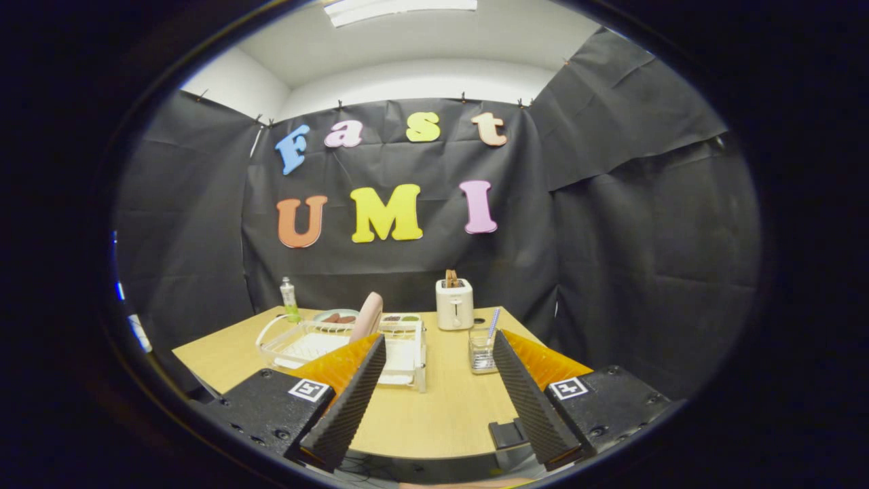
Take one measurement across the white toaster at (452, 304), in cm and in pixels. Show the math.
Physical span ≈ 12.1 cm
Edge pixels: (437, 305), (473, 303)
Apparent span = √((473 - 437)² + (305 - 303)²) = 36 px
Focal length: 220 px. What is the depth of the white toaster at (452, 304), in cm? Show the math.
Distance from the camera = focal length · physical span / apparent span = 220 · 12.1 / 36 = 73.9 cm
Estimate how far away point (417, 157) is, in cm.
105.5
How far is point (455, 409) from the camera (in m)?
0.285
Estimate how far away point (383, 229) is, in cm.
102.8
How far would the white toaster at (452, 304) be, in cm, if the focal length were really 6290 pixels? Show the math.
Distance from the camera = focal length · physical span / apparent span = 6290 · 12.1 / 36 = 2114.1 cm
